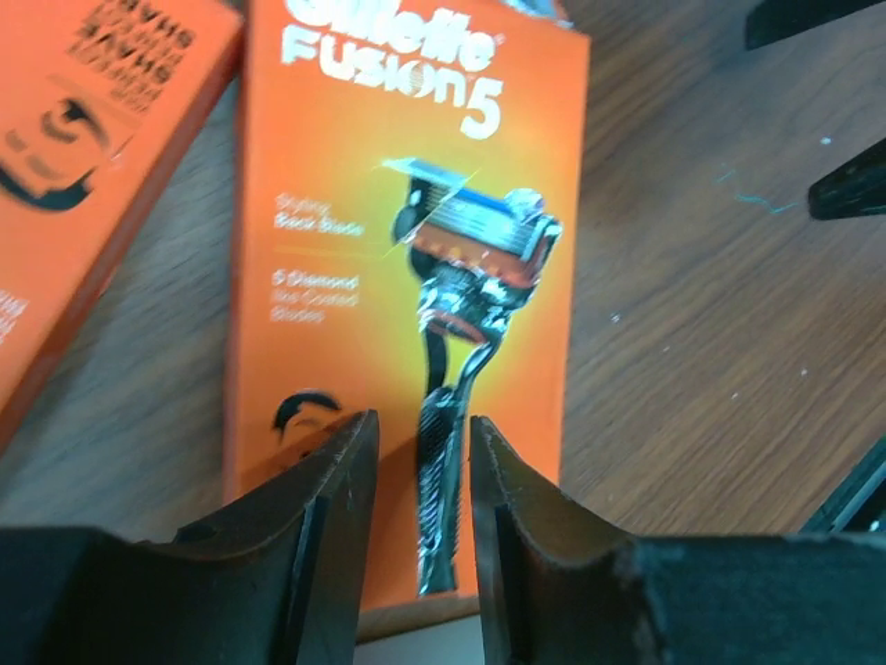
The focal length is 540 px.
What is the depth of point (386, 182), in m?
0.147
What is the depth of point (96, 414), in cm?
14.2
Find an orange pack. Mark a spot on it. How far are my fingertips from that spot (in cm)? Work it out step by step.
Where the fingertips would meet: at (422, 426), depth: about 14.8 cm
Orange pack: at (413, 128), depth: about 14.9 cm
Ahead = object depth - fingertip depth = 14.9 - 14.8 = 0.1 cm
Right of the fingertips: about -0.3 cm
Down from the fingertips: about -8.2 cm
Straight-line distance = sqrt(ahead^2 + right^2 + down^2) = sqrt(0.1^2 + (-0.3)^2 + (-8.2)^2) = 8.2 cm
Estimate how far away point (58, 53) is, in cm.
11.5
